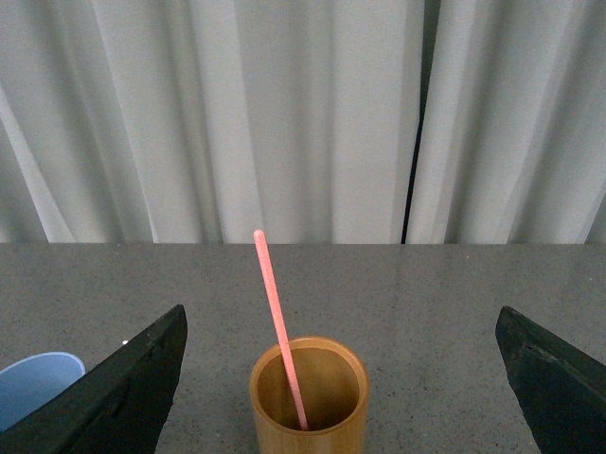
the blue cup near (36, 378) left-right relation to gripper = left
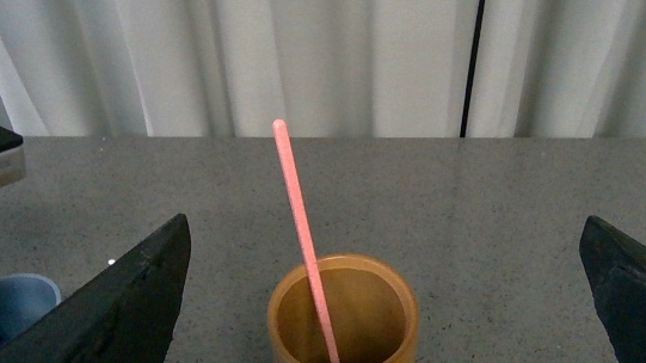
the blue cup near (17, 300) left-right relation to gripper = left
